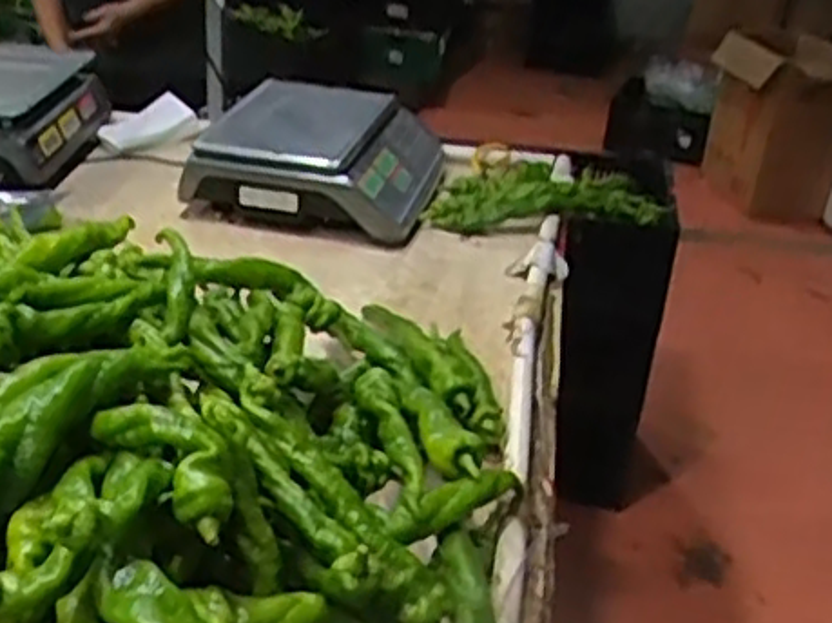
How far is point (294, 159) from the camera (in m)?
1.506
